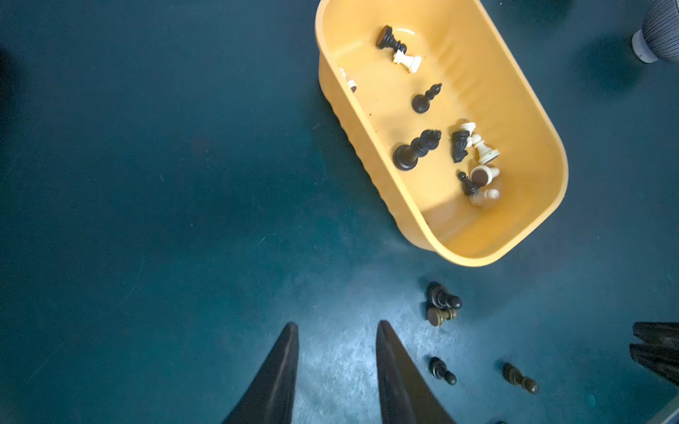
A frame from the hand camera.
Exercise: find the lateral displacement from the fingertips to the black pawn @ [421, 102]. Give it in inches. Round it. 4 in to the right.
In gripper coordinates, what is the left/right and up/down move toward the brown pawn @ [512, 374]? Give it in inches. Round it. 7 in to the right, 6 in down.
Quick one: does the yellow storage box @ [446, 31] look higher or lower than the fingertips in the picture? Higher.
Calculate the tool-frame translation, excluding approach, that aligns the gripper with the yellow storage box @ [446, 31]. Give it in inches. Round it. 5 in to the right, 5 in up.
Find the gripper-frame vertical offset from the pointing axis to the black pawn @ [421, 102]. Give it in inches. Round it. 3 in up.
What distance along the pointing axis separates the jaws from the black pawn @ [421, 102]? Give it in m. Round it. Roughly 0.21 m.
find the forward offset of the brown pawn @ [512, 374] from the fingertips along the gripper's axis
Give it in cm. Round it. Roughly 8 cm.
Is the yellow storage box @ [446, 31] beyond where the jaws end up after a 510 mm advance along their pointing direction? No.
